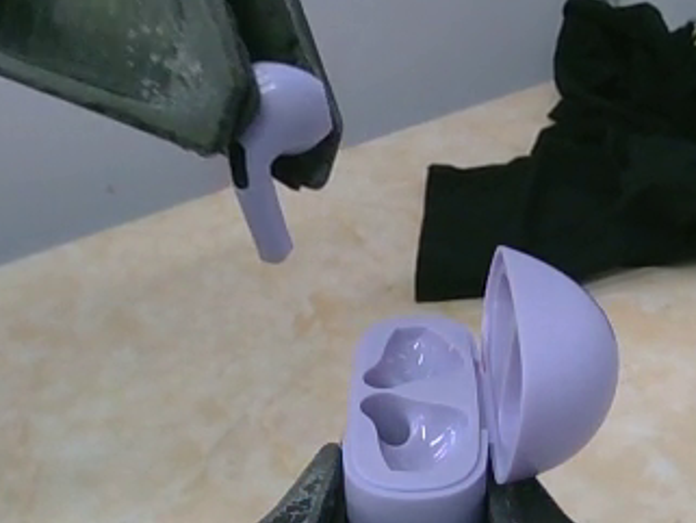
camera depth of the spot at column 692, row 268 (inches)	22.1
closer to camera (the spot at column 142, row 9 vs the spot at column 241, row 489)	spot at column 142, row 9
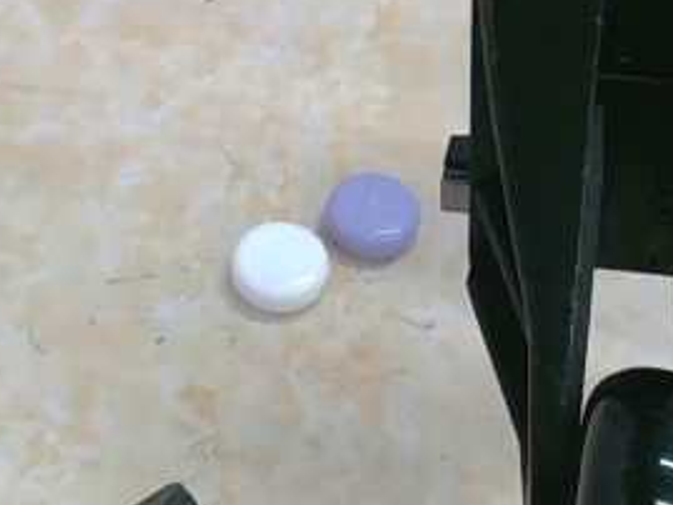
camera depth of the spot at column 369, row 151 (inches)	22.3
